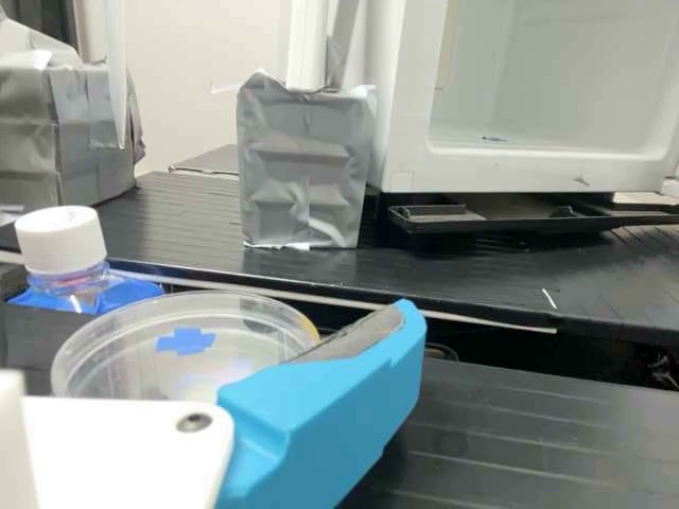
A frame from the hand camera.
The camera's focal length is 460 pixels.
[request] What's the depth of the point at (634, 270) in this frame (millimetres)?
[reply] about 358 millimetres
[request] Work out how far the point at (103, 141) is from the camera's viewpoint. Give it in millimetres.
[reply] about 417 millimetres
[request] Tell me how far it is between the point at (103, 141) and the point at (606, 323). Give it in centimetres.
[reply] about 41.9 centimetres
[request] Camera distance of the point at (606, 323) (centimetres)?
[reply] about 27.5 centimetres
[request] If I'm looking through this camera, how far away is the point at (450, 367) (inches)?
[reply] about 8.4 inches
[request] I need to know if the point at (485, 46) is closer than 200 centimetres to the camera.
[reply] yep
